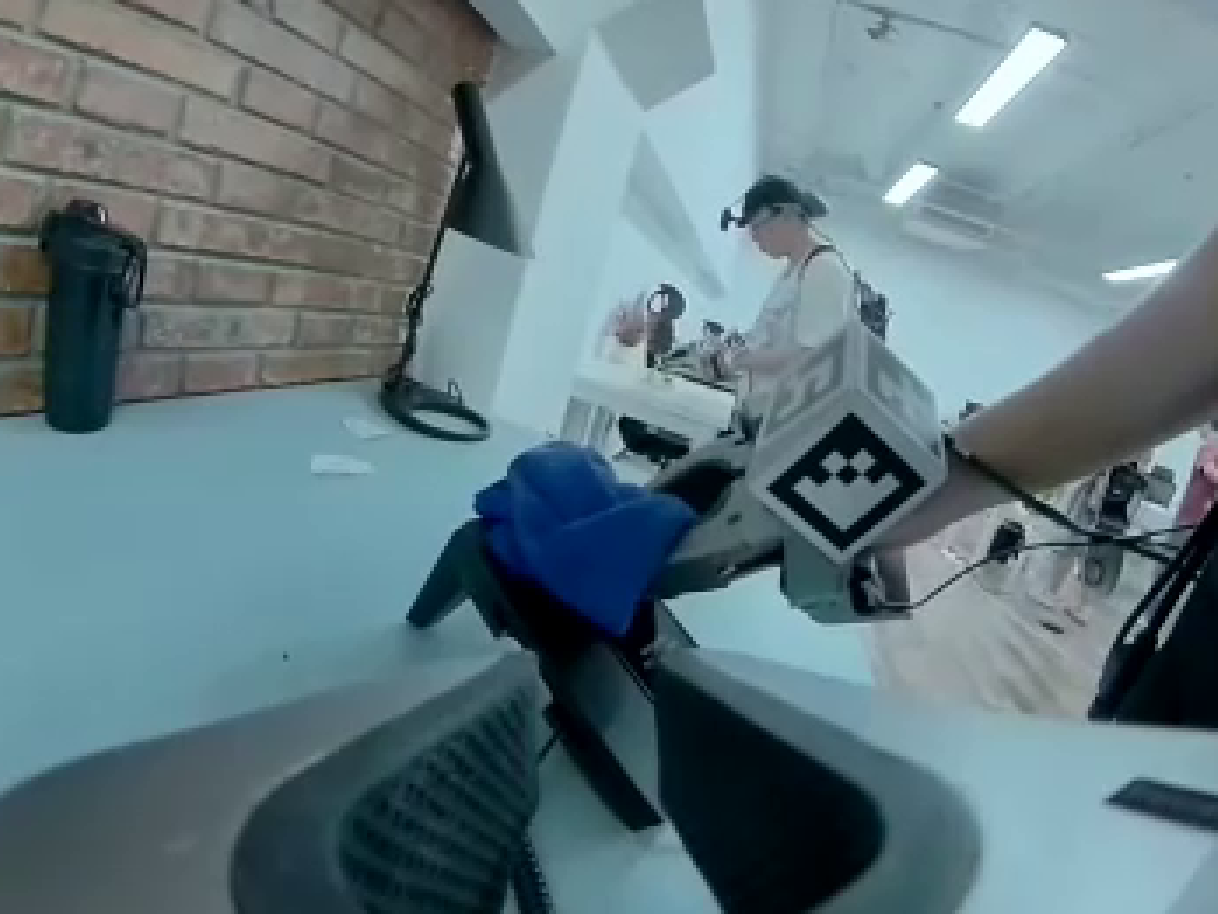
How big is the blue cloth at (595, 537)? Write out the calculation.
Real size ≈ 10.6 cm
Opposite edges: (502, 481), (655, 574)
Size in the image = √((655 − 502)² + (574 − 481)²) = 179 px
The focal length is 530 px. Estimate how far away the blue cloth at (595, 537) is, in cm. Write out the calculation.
Depth = focal length × real size ÷ size in the image = 530 × 10.6 ÷ 179 = 31.4 cm
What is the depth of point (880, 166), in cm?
441.5
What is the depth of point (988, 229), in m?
4.210
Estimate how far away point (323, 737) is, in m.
0.067
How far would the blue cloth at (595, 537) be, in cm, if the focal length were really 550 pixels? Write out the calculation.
Depth = focal length × real size ÷ size in the image = 550 × 10.6 ÷ 179 = 32.6 cm
